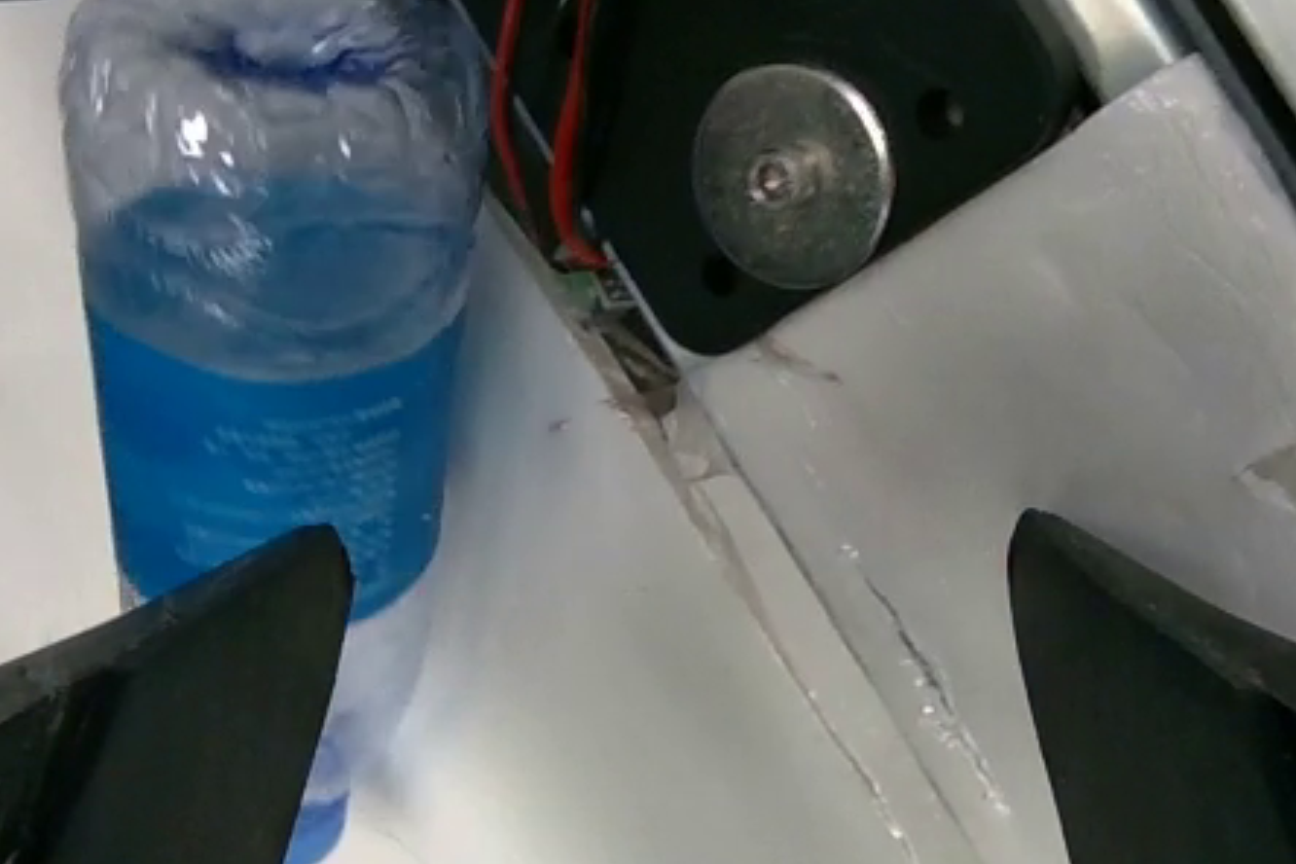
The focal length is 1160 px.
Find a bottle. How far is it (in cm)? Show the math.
Location: (275, 121)
Edges: (79, 258), (462, 305)
Size in pixels = √((462 - 79)² + (305 - 258)²) = 386 px
Actual size ≈ 5.6 cm
Distance = focal length · actual size / size in pixels = 1160 · 5.6 / 386 = 16.8 cm
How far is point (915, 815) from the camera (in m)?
0.19
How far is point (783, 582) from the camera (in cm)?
19.0
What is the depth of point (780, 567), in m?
0.19
